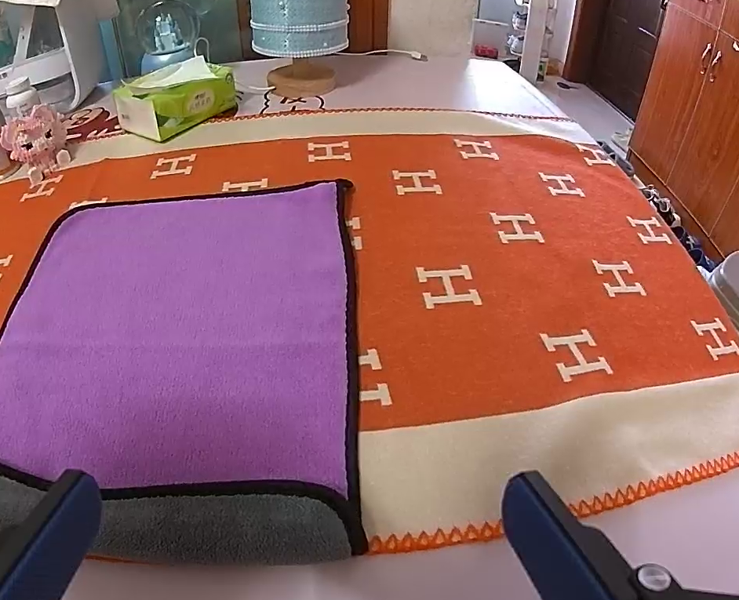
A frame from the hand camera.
In this image, the depth of the spot at pixel (269, 365) is roughly 31.8 centimetres.
From the look of it, the spot at pixel (117, 325) is 33.2 centimetres from the camera.
The distance from the camera to the spot at pixel (157, 341) is 32.5 centimetres.
The distance from the camera to the spot at pixel (429, 287) is 38.5 centimetres.
In this image, the depth of the spot at pixel (3, 404) is roughly 27.1 centimetres.
